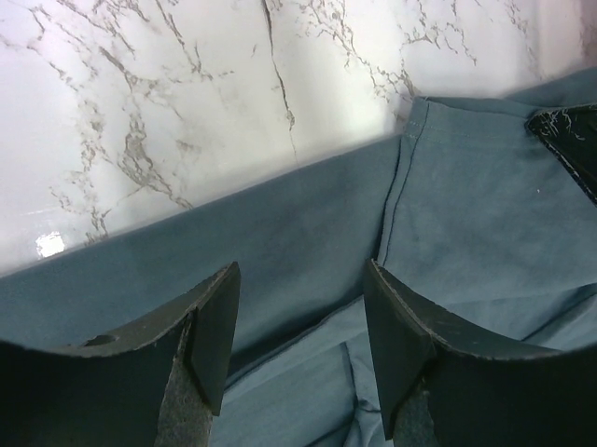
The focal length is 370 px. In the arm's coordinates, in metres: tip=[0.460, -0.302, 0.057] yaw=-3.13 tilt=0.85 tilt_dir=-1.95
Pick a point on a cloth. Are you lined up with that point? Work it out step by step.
Cloth: pixel (471, 213)
Going straight down, the gripper lands at: (271, 255)
Offset right in the picture ≈ 0.124 m
Offset up in the picture ≈ 0.018 m
Picture right, in the arm's axes = (cos(yaw), sin(yaw)) = (cos(-3.13), sin(-3.13)) = (-1.000, -0.012)
Picture up, in the arm's axes = (-sin(yaw), cos(yaw)) = (0.012, -1.000)
Move = offset right · picture right + offset up · picture up = 0.124 · (-1.000, -0.012) + 0.018 · (0.012, -1.000) = (-0.124, -0.019) m
New position = tip + move = (0.460, -0.302) + (-0.124, -0.019) = (0.336, -0.321) m
Distance to move = √((-0.124)² + (-0.019)²) = 0.125 m
Lined up (within 0.02 m)? 0.125 ≥ 0.02, so no
